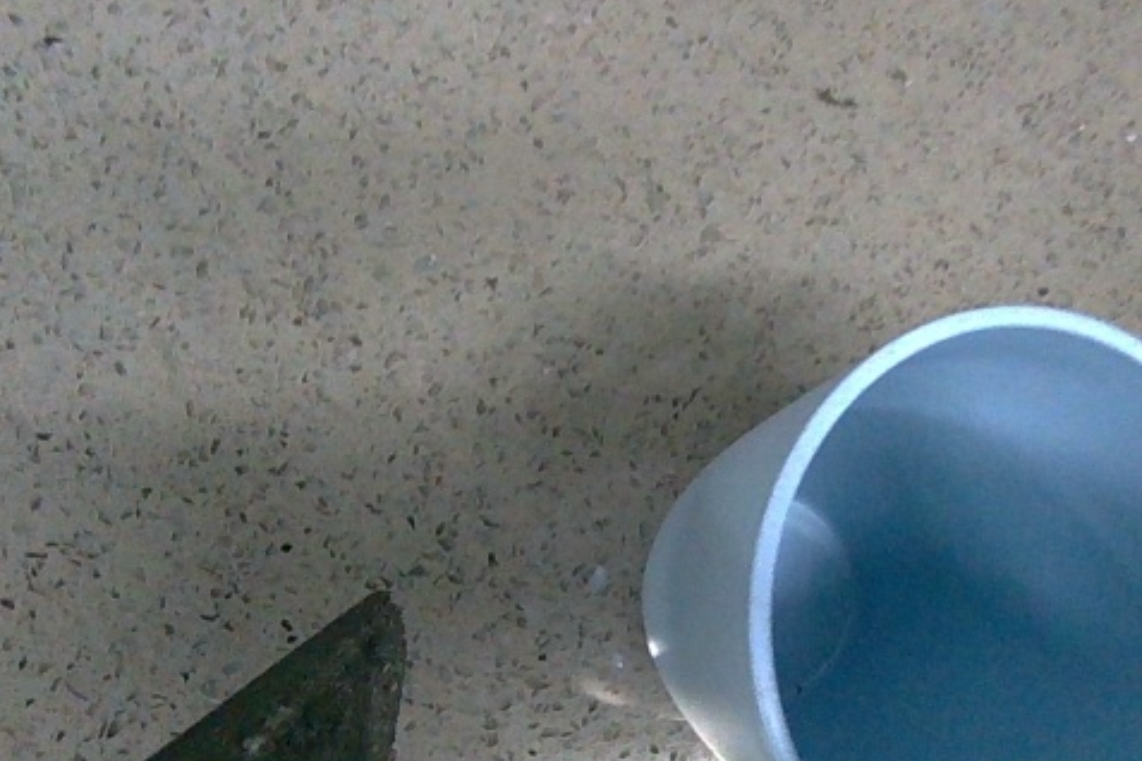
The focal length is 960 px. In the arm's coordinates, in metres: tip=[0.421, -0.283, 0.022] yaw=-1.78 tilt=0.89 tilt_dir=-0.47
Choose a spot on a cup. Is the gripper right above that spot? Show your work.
Cup: pixel (932, 599)
Where the gripper would land: (782, 639)
Gap right in the image ≈ 0.064 m
Gap up in the image ≈ 0.022 m
Image right, in the arm's axes = (cos(yaw), sin(yaw)) = (cos(-1.78), sin(-1.78)) = (-0.208, -0.978)
Image up, in the arm's axes = (-sin(yaw), cos(yaw)) = (0.978, -0.208)
Move = gap right × image right + gap up × image up = 0.064 × (-0.208, -0.978) + 0.022 × (0.978, -0.208) = (0.008, -0.067) m
New position = tip + move = (0.421, -0.283) + (0.008, -0.067) = (0.429, -0.350) m
Distance to move = √(0.008² + (-0.067)²) = 0.067 m
Lined up (within 0.02 m)? 0.067 ≥ 0.02, so no
